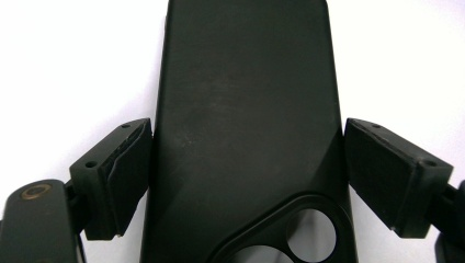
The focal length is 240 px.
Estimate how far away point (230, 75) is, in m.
0.094
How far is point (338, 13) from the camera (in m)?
0.139
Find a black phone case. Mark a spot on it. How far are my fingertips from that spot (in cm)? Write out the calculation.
Where the fingertips would meet: at (253, 135), depth: about 11.2 cm
Black phone case: at (249, 166), depth: about 8.6 cm
Forward = object depth - fingertip depth = 8.6 - 11.2 = -2.6 cm
Right of the fingertips: about -0.4 cm
Down from the fingertips: about 1.0 cm
Distance = sqrt(forward^2 + right^2 + down^2) = sqrt((-2.6)^2 + (-0.4)^2 + 1.0^2) = 2.8 cm
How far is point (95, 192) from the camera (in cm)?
6.3
